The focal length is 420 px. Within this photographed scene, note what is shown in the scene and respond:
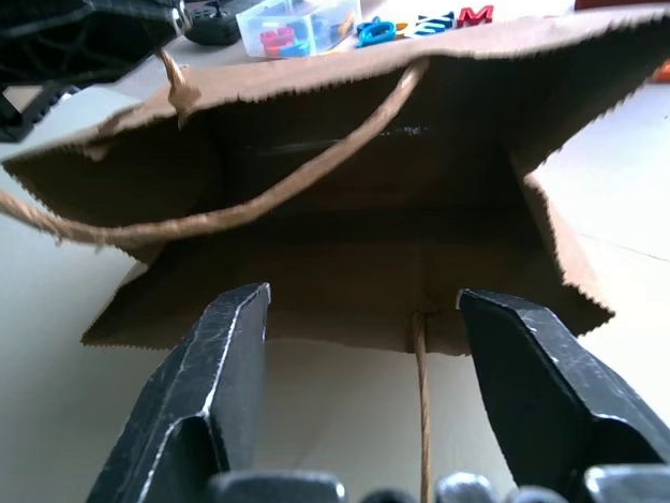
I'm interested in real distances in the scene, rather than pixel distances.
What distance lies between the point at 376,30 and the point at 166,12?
0.43m

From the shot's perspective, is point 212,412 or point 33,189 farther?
point 33,189

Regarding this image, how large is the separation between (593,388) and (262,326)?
0.196 ft

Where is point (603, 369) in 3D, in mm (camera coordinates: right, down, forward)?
(41, 18, 65)

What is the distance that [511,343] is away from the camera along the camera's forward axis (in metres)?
0.08

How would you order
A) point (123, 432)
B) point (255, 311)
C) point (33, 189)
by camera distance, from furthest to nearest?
point (33, 189) > point (255, 311) > point (123, 432)

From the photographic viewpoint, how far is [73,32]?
0.360ft

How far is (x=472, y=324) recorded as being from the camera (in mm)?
95

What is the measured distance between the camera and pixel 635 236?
8.19 inches

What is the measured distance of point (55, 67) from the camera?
0.390 ft

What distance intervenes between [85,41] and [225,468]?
0.376ft

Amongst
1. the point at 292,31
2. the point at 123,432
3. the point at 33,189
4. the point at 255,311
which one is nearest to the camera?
the point at 123,432

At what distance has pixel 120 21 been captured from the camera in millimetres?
111

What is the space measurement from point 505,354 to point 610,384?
18 mm

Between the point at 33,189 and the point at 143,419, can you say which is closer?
the point at 143,419

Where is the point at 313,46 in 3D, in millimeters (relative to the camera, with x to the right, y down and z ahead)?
(-26, -246, 504)

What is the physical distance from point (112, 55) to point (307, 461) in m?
0.15

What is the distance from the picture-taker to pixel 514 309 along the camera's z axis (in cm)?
7.9

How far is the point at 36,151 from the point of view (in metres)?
0.15

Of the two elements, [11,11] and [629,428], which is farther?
[11,11]

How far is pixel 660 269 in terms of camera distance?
190mm

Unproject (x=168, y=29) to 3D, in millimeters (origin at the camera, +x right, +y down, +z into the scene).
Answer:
(-47, -62, 117)
